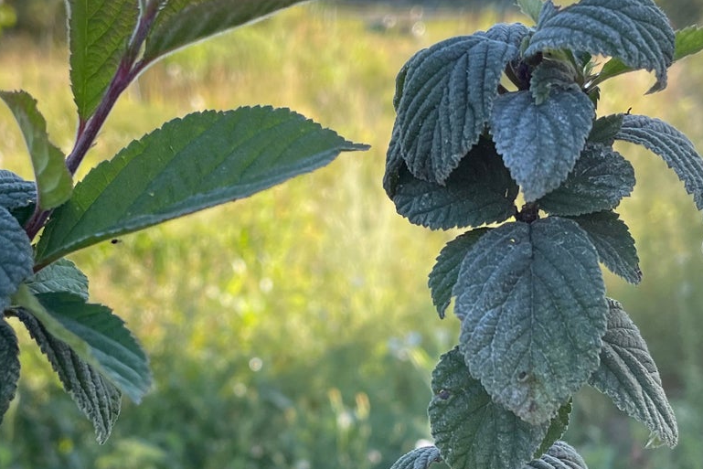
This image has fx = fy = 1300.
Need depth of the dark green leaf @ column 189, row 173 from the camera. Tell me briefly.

Estimated at 0.244m.

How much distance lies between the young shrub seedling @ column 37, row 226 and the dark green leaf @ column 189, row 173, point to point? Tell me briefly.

Straight line: 0.034m.

